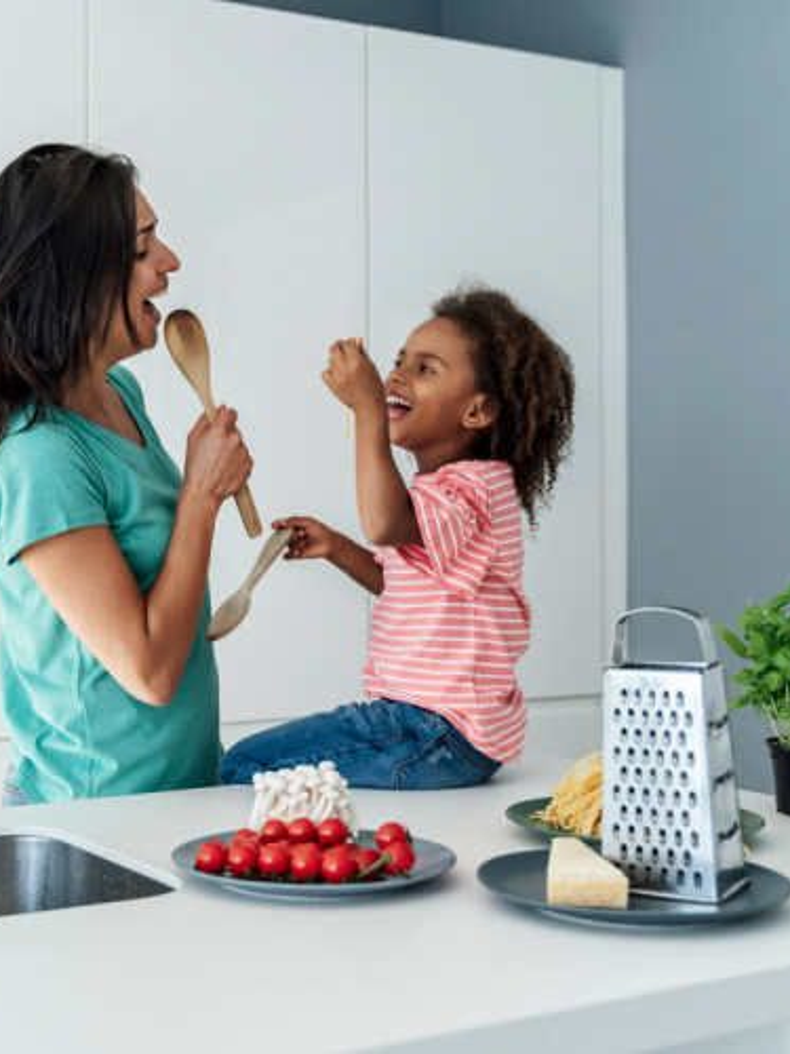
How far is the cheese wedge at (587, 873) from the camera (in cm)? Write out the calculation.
Edges: (546, 882), (629, 882)
Real size ~ 5.6 cm
Apparent size = 629 - 546 = 83 px
Focal length ~ 1450 px
Distance = focal length * real size / apparent size = 1450 * 5.6 / 83 = 97.8 cm
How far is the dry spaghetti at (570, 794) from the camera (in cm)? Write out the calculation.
Edges: (592, 753), (591, 837)
Real size ~ 7.1 cm
Apparent size = sqrt((592 - 591)**2 + (837 - 753)**2) = 84 px
Distance = focal length * real size / apparent size = 1450 * 7.1 / 84 = 122.6 cm
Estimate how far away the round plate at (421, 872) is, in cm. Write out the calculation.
Edges: (172, 863), (451, 870)
Real size ~ 20.0 cm
Apparent size = sqrt((451 - 172)**2 + (870 - 863)**2) = 279 px
Distance = focal length * real size / apparent size = 1450 * 20.0 / 279 = 103.9 cm
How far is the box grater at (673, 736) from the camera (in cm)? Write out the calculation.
Edges: (643, 606), (678, 899)
Real size ~ 20.7 cm
Apparent size = sqrt((678 - 643)**2 + (899 - 606)**2) = 295 px
Distance = focal length * real size / apparent size = 1450 * 20.7 / 295 = 101.7 cm
